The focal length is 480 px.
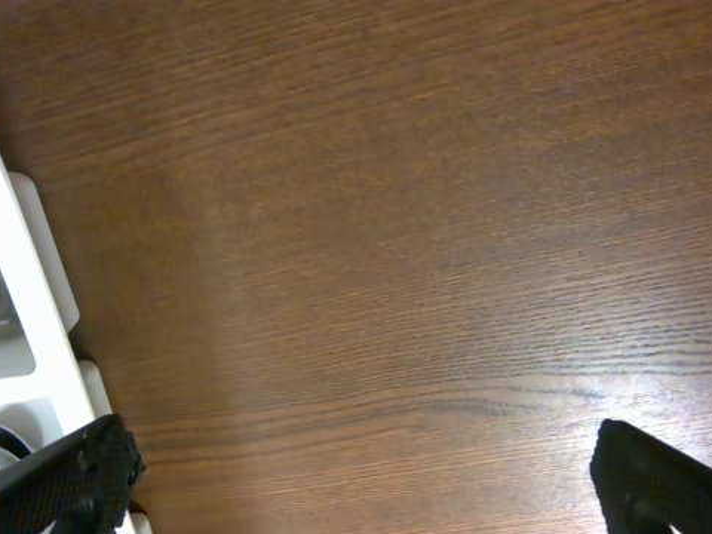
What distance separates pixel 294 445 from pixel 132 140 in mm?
184

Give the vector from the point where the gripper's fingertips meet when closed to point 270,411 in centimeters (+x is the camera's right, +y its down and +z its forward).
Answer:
(-4.8, 4.6, 17.4)

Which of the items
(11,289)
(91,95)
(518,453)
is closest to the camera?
(11,289)

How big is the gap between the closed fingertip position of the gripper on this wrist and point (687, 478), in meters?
0.05

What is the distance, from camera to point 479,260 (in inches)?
9.30

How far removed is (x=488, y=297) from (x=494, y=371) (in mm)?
41

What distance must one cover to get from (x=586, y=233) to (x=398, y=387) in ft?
0.40

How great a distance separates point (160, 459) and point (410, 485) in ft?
0.48

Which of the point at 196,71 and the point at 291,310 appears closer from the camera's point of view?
the point at 196,71

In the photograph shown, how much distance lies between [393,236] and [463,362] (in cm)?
7.7

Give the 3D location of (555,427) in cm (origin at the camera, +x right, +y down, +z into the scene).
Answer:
(10.8, 8.7, 25.7)

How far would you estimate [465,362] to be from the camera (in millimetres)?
251

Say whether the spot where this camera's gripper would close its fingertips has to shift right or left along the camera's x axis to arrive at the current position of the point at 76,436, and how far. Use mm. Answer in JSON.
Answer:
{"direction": "left", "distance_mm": 47}

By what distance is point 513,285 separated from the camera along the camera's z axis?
0.24m

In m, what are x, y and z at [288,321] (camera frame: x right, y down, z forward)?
(-0.035, 0.028, 0.254)

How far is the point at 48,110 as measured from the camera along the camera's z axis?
23.4 centimetres

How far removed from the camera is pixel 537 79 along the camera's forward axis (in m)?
0.21

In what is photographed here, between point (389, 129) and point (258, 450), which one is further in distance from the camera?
point (258, 450)

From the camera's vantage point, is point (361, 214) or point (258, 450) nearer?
point (361, 214)

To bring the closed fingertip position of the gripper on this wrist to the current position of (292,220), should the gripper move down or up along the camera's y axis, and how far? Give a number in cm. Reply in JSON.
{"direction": "up", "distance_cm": 5.8}

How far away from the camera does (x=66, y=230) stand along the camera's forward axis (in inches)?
9.85

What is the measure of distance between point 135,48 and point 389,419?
0.23 meters

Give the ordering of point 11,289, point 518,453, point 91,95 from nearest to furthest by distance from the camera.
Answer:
point 11,289
point 91,95
point 518,453

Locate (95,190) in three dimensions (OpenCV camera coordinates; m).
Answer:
(-0.131, -0.039, 0.243)

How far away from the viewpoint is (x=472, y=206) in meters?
0.23

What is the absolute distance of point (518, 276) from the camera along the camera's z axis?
237 millimetres

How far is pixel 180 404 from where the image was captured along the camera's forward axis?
27.3cm
